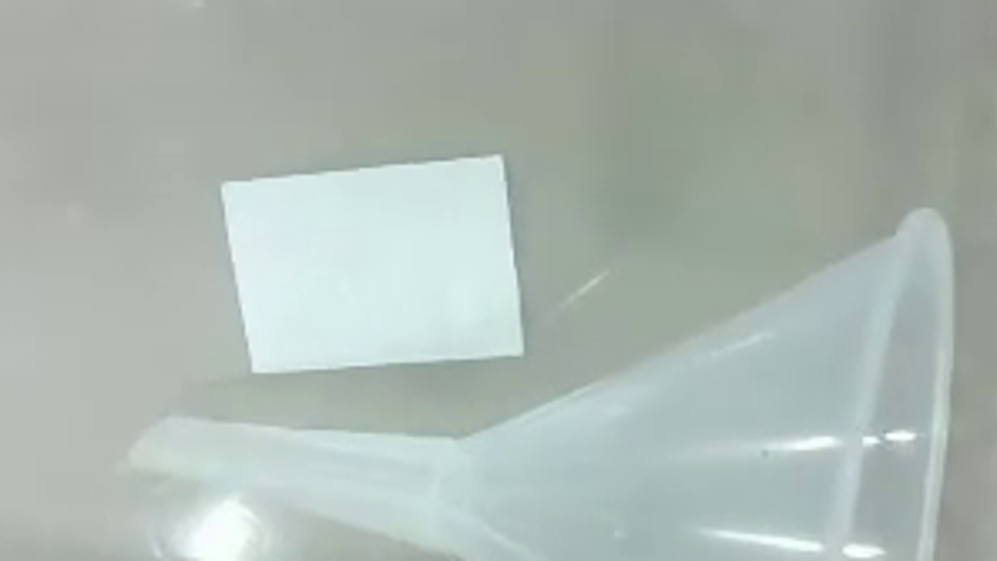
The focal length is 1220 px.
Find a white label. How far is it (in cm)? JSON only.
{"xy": [367, 267], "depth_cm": 21.1}
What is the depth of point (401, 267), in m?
0.210
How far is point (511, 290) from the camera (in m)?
0.211
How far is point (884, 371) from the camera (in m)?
0.214
